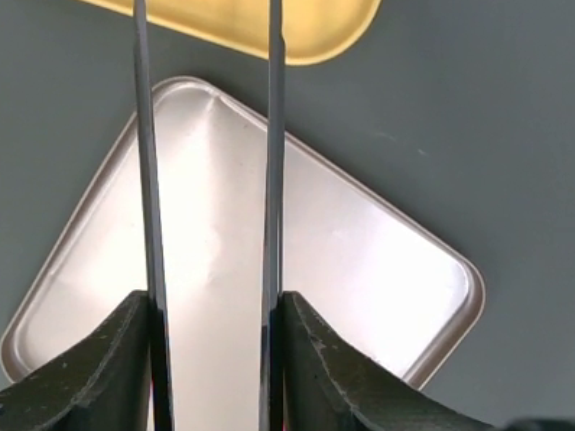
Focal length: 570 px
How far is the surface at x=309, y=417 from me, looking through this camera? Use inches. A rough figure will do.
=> 4 in
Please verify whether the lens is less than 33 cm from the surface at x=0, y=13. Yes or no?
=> yes
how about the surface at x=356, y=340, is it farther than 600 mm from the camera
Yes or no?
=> no
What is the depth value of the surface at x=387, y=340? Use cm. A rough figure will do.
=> 29 cm
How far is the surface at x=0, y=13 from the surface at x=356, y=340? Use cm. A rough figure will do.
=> 23 cm
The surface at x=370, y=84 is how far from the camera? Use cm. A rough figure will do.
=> 26 cm
